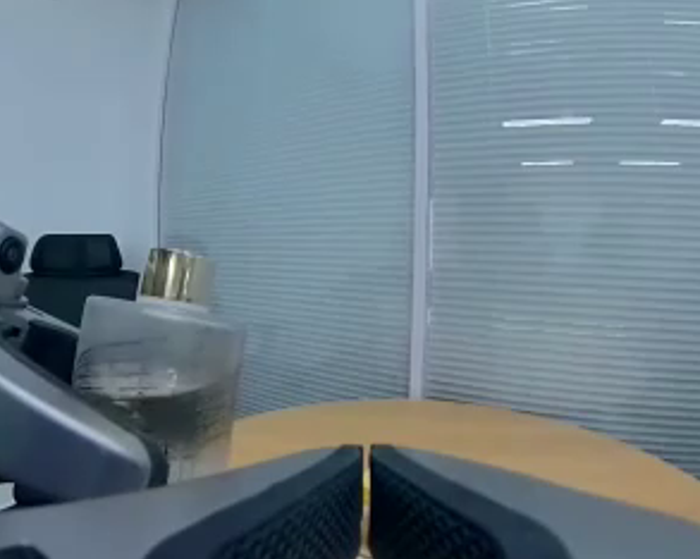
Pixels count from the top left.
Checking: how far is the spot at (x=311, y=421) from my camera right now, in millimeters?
756 millimeters

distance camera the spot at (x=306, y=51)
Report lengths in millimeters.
995 millimeters

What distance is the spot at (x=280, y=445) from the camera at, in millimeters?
654 millimeters

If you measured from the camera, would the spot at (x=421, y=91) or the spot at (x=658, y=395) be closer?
The spot at (x=658, y=395)

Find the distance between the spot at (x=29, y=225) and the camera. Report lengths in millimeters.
1116 millimeters

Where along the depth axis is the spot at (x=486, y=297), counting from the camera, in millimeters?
824 millimeters

